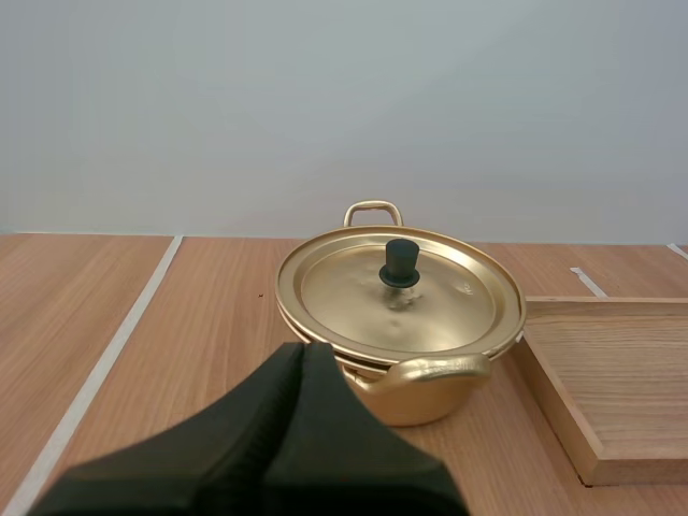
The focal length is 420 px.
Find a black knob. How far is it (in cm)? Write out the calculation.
Location: (398, 273)
Endpoints: (399, 239), (399, 287)
Apparent size = 287 - 239 = 48 px
Real size ≈ 3.2 cm
Depth = focal length * real size / apparent size = 420 * 3.2 / 48 = 28.0 cm
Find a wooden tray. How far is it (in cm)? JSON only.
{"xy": [603, 362], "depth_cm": 32.5}
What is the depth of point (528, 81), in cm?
42.2
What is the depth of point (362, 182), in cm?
46.5
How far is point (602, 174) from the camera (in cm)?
47.9
